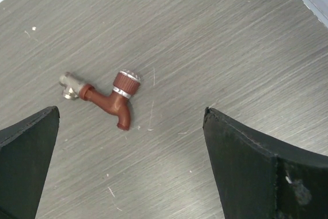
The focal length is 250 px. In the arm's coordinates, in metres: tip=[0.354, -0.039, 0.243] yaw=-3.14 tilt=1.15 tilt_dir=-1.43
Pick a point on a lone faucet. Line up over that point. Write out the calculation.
Lone faucet: pixel (102, 98)
Going straight down, the gripper lands at: (179, 134)
Gap right in the image ≈ -0.110 m
Gap up in the image ≈ 0.054 m
Image right, in the arm's axes = (cos(yaw), sin(yaw)) = (cos(-3.14), sin(-3.14)) = (-1.000, -0.002)
Image up, in the arm's axes = (-sin(yaw), cos(yaw)) = (0.002, -1.000)
Move = gap right × image right + gap up × image up = -0.110 × (-1.000, -0.002) + 0.054 × (0.002, -1.000) = (0.110, -0.054) m
New position = tip + move = (0.354, -0.039) + (0.110, -0.054) = (0.464, -0.093) m
Distance to move = √(0.110² + (-0.054)²) = 0.123 m
Lined up to begin with (within 0.02 m)? 0.123 ≥ 0.02, so no
